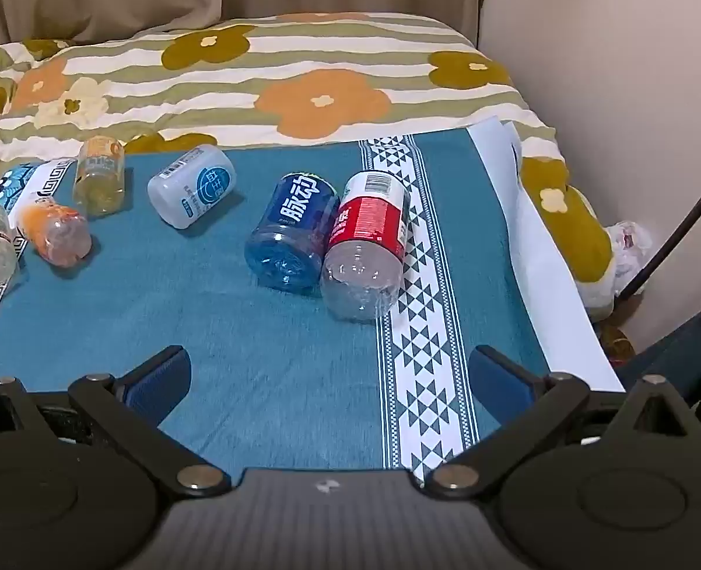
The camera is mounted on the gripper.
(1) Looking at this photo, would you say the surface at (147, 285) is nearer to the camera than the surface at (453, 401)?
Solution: no
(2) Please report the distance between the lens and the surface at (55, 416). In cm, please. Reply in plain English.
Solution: The z-distance from the camera to the surface at (55, 416) is 7.4 cm.
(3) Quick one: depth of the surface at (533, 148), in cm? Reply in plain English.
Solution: The surface at (533, 148) sits 70.4 cm from the camera.
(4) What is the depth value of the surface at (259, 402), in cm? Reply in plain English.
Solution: Relative to the camera, the surface at (259, 402) sits at a depth of 31.7 cm.
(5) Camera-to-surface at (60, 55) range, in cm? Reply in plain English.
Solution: The distance from the camera to the surface at (60, 55) comes out to 105.6 cm.
